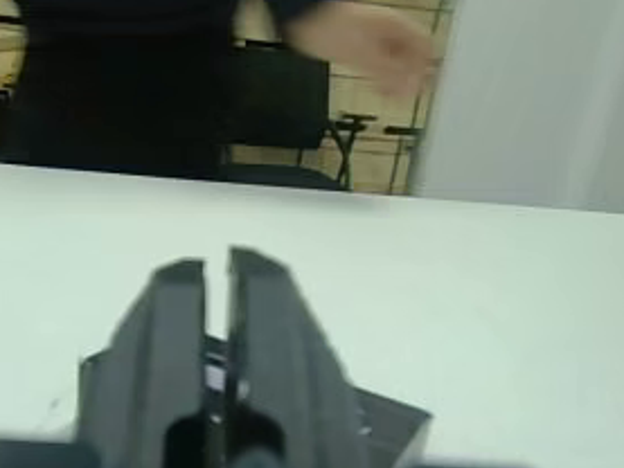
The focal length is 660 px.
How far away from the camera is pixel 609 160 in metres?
2.76

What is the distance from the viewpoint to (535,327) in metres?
0.39

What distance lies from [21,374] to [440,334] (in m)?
0.22

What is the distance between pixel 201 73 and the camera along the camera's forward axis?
801 millimetres

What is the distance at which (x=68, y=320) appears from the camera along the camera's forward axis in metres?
0.31

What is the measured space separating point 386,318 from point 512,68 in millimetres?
2477

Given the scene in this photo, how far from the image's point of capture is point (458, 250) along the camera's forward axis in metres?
0.54

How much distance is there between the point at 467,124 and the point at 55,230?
2407 mm

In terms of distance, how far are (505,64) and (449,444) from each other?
8.496ft

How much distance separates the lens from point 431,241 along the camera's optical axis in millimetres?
563

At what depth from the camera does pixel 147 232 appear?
0.47 m

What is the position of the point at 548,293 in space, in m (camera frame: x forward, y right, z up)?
(0.462, 0.152, -0.041)

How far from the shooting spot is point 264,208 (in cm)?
60.6

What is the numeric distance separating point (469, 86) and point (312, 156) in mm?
619

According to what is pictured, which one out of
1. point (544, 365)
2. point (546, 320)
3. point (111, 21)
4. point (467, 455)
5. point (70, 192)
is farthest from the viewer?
point (111, 21)

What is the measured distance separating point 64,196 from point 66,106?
10.90 inches

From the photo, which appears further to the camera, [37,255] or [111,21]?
[111,21]

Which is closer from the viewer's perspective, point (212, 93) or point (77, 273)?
point (77, 273)

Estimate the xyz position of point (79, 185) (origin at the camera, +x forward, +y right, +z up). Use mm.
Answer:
(597, -211, 46)

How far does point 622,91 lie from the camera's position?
8.909 ft

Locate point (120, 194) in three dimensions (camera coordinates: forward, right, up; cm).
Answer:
(57.5, -16.7, 3.6)

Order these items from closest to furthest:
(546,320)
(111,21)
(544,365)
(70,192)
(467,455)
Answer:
(467,455) < (544,365) < (546,320) < (70,192) < (111,21)

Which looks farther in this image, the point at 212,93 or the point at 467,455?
the point at 212,93
